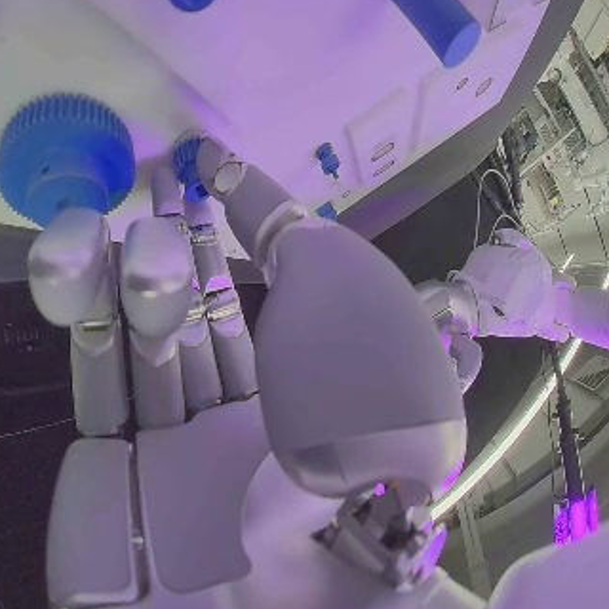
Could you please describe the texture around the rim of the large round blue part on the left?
Its rim is lined with many small, evenly spaced teeth or ridges.

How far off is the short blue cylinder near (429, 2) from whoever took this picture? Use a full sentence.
By my estimate, the short blue cylinder near (429, 2) is 5.2cm from the camera.

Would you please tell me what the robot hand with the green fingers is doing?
The fingers are actually grey, not green; the hand is reaching towards blue parts.

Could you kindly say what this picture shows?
A grey robotic hand reaches towards blue parts on a pale surface under purple-tinted light, with another robotic hand visible to the right.

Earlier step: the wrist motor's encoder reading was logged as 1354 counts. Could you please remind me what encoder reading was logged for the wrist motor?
1354 counts.

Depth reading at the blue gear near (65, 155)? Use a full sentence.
The blue gear near (65, 155) is at a depth of 5.8cm.

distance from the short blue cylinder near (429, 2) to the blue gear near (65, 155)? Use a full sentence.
The vector from the short blue cylinder near (429, 2) to the blue gear near (65, 155) has a length of 13.2cm.

